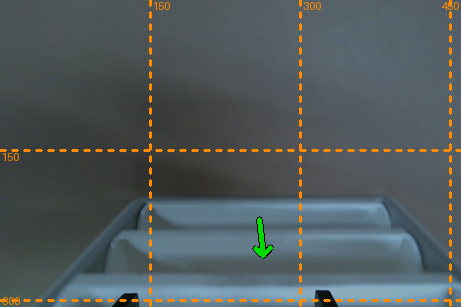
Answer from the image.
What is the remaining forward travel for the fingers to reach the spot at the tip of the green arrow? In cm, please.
8.7

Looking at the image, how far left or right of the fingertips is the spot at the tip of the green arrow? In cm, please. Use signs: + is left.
-2.4

